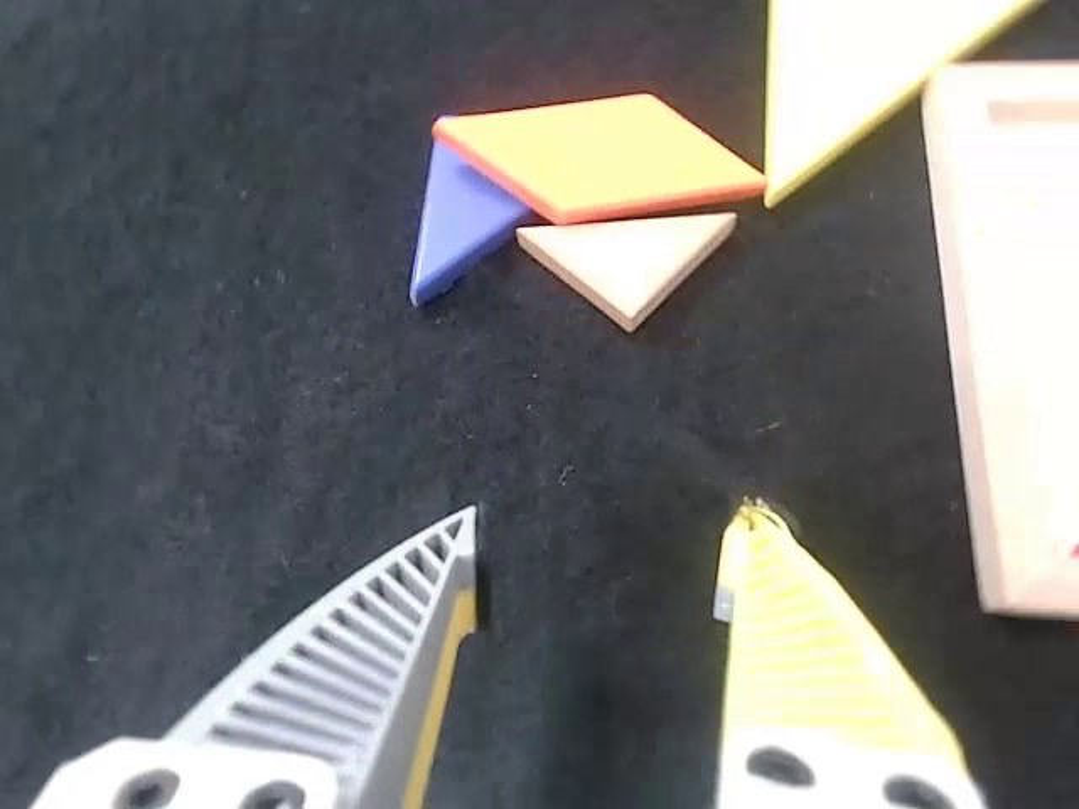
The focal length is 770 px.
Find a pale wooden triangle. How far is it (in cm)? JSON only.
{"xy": [628, 260], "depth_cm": 16.6}
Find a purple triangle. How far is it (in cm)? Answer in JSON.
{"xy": [461, 228], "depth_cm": 17.3}
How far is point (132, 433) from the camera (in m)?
0.176
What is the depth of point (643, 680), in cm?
14.7
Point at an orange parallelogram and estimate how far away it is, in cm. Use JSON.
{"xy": [599, 155], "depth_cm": 16.8}
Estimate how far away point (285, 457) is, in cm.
16.9
